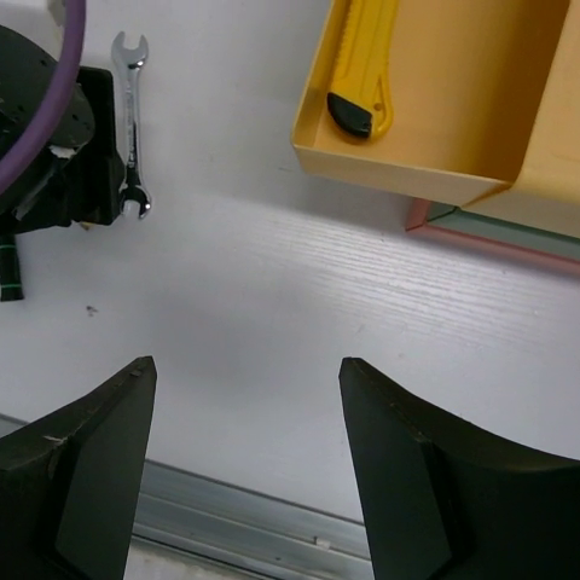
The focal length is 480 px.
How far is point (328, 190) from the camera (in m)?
0.390
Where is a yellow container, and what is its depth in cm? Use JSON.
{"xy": [510, 129], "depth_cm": 20.5}
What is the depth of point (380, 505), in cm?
10.7
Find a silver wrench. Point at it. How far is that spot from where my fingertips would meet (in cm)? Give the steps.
Where the fingertips would meet: pixel (246, 368), depth ≈ 14.9 cm
Silver wrench: pixel (129, 61), depth ≈ 40.1 cm
Ahead = object depth - fingertip depth = 40.1 - 14.9 = 25.2 cm
Right of the fingertips ≈ -10.2 cm
Down from the fingertips ≈ -22.1 cm
Total distance = sqrt(ahead^2 + right^2 + down^2) = sqrt(25.2^2 + (-10.2)^2 + (-22.1)^2) = 35.0 cm
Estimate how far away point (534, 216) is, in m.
0.213
